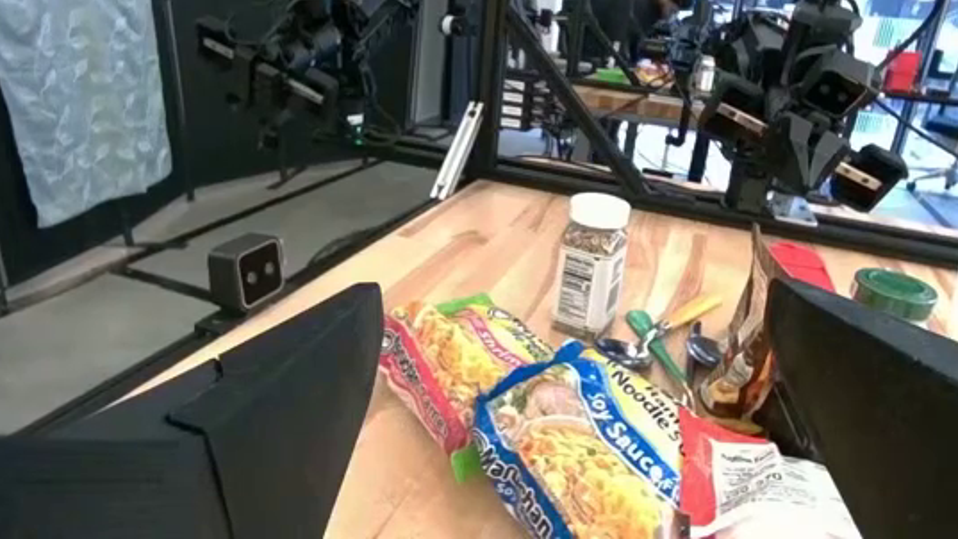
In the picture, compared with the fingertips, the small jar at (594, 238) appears higher.
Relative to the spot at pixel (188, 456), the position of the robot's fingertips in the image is higher.
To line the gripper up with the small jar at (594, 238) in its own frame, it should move 3 cm to the right and 11 cm down.
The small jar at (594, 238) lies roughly 32 cm from the fingertips.
